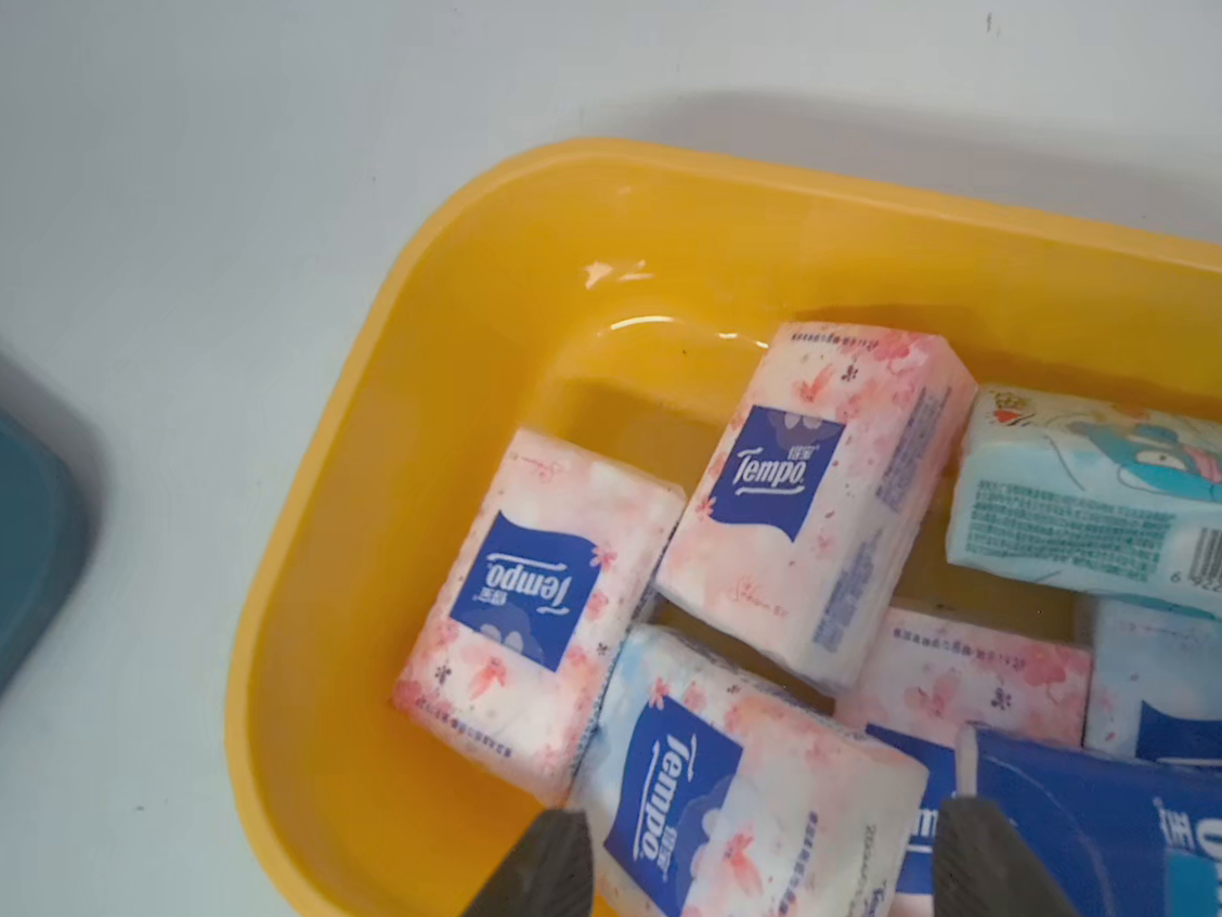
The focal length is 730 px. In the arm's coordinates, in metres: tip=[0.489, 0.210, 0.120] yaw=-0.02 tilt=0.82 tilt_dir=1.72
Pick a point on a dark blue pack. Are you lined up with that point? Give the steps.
Dark blue pack: pixel (1220, 894)
Spot straight below the gripper: (763, 781)
Gap right in the picture ≈ 0.072 m
Gap up in the picture ≈ -0.013 m
Picture right, in the arm's axes = (cos(yaw), sin(yaw)) = (cos(-0.02), sin(-0.02)) = (1.000, -0.020)
Picture up, in the arm's axes = (-sin(yaw), cos(yaw)) = (0.020, 1.000)
Move = gap right · picture right + gap up · picture up = 0.072 · (1.000, -0.020) + (-0.013) · (0.020, 1.000) = (0.072, -0.014) m
Target = tip + move = (0.489, 0.210) + (0.072, -0.014) = (0.561, 0.196) m
Distance to move = √(0.072² + (-0.014)²) = 0.073 m
Lined up (within 0.02 m)? 0.073 ≥ 0.02, so no
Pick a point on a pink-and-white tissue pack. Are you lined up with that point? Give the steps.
Pink-and-white tissue pack: pixel (737, 851)
Spot straight below the gripper: (763, 781)
Gap right in the picture ≈ -0.005 m
Gap up in the picture ≈ -0.012 m
Picture right, in the arm's axes = (cos(yaw), sin(yaw)) = (cos(-0.02), sin(-0.02)) = (1.000, -0.020)
Picture up, in the arm's axes = (-sin(yaw), cos(yaw)) = (0.020, 1.000)
Move = gap right · picture right + gap up · picture up = -0.005 · (1.000, -0.020) + (-0.012) · (0.020, 1.000) = (-0.005, -0.012) m
Target = tip + move = (0.489, 0.210) + (-0.005, -0.012) = (0.484, 0.198) m
Distance to move = √((-0.005)² + (-0.012)²) = 0.013 m
Lined up (within 0.02 m)? 0.013 < 0.02, so yes
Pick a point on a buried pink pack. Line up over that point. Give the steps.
Buried pink pack: pixel (961, 683)
Spot straight below the gripper: (763, 781)
Gap right in the picture ≈ 0.041 m
Gap up in the picture ≈ 0.017 m
Picture right, in the arm's axes = (cos(yaw), sin(yaw)) = (cos(-0.02), sin(-0.02)) = (1.000, -0.020)
Picture up, in the arm's axes = (-sin(yaw), cos(yaw)) = (0.020, 1.000)
Move = gap right · picture right + gap up · picture up = 0.041 · (1.000, -0.020) + 0.017 · (0.020, 1.000) = (0.041, 0.016) m
Target = tip + move = (0.489, 0.210) + (0.041, 0.016) = (0.530, 0.226) m
Distance to move = √(0.041² + 0.016²) = 0.044 m
Lined up before moving (within 0.02 m)? 0.044 ≥ 0.02, so no
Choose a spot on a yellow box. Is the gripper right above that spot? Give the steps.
Yellow box: pixel (745, 220)
Spot straight below the gripper: (763, 781)
Gap right in the picture ≈ -0.001 m
Gap up in the picture ≈ 0.113 m
Picture right, in the arm's axes = (cos(yaw), sin(yaw)) = (cos(-0.02), sin(-0.02)) = (1.000, -0.020)
Picture up, in the arm's axes = (-sin(yaw), cos(yaw)) = (0.020, 1.000)
Move = gap right · picture right + gap up · picture up = -0.001 · (1.000, -0.020) + 0.113 · (0.020, 1.000) = (0.001, 0.113) m
Target = tip + move = (0.489, 0.210) + (0.001, 0.113) = (0.490, 0.323) m
Distance to move = √(0.001² + 0.113²) = 0.113 m
Lined up (within 0.02 m)? 0.113 ≥ 0.02, so no
